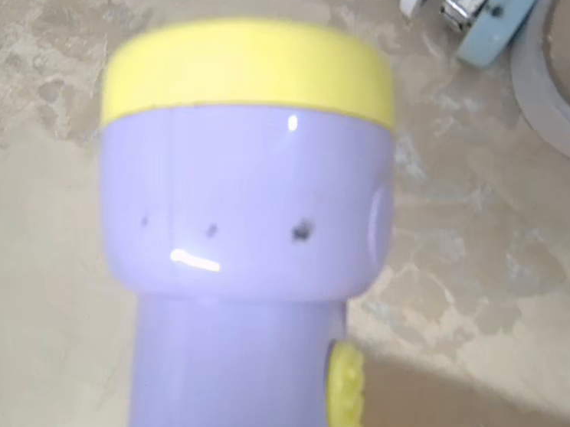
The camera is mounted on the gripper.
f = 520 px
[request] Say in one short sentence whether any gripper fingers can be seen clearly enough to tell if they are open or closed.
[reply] No gripper fingers can be clearly seen, so I can't tell whether the gripper is open or closed.
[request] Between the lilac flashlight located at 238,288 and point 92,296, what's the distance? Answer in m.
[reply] 0.214
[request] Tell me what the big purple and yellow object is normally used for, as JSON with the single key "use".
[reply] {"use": "shining light in dark places"}
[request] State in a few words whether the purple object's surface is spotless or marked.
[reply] Marked with dark spots
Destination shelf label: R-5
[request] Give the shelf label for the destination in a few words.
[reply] Shelf R-5
